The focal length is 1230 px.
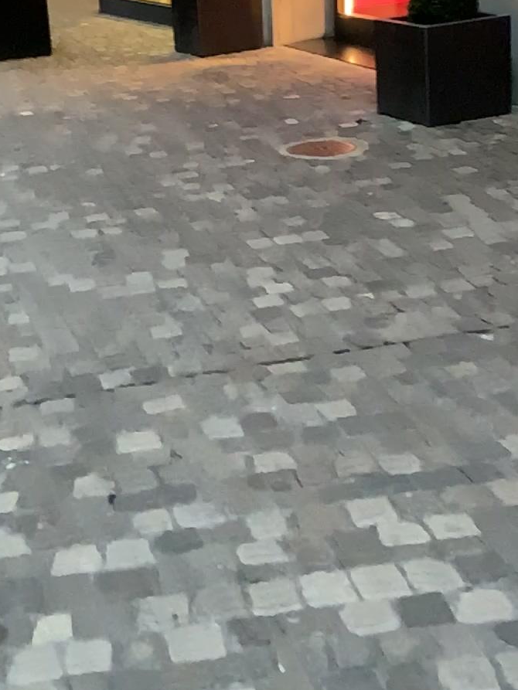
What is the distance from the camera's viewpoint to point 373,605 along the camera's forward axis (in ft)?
7.49

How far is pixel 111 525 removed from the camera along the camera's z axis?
260 centimetres

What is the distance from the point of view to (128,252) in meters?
4.33

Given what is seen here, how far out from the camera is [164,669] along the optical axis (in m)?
2.14

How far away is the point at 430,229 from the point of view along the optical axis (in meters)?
4.40

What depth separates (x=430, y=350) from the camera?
339 cm

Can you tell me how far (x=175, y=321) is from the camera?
3.68 m

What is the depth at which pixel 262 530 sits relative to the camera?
255 centimetres

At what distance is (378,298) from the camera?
12.4ft
